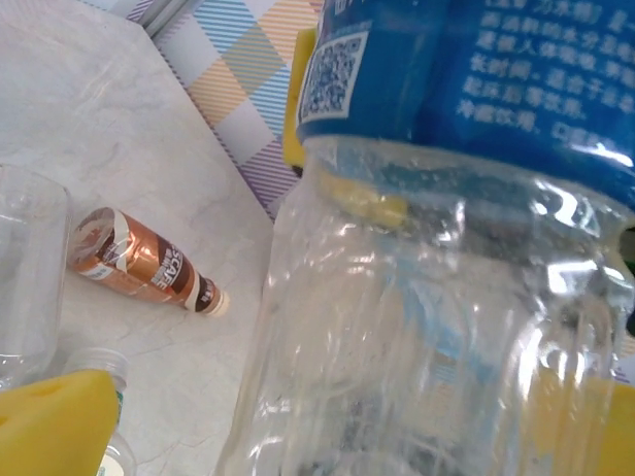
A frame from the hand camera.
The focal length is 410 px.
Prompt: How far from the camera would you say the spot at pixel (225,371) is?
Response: Roughly 41.7 cm

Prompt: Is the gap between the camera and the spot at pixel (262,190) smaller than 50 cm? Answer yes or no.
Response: No

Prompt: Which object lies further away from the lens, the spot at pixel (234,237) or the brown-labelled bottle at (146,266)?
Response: The spot at pixel (234,237)

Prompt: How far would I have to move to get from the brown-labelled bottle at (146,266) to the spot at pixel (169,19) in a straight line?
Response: Roughly 56.2 cm

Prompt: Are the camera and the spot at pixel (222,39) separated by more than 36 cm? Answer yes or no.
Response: Yes

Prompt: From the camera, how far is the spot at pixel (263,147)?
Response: Roughly 72.7 cm

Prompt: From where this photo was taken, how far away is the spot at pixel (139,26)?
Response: Roughly 67.6 cm

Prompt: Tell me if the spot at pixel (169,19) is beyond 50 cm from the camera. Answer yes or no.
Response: Yes

